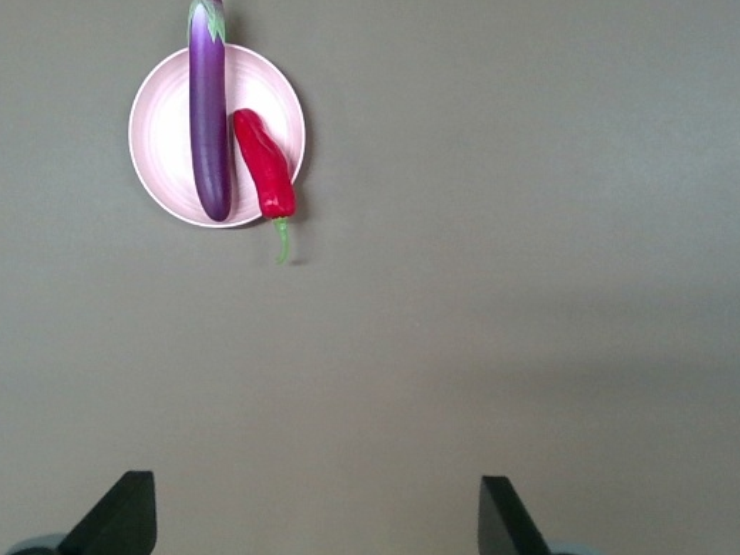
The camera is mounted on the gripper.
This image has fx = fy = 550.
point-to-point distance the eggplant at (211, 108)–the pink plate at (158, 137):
3.7 in
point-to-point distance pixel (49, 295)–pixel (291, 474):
14.5 in
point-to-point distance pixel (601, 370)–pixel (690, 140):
10.7 in
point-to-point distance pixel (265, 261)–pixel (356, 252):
4.2 in
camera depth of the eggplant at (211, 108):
22.7 in
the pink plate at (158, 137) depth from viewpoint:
24.8 in
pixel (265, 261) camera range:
25.4 in
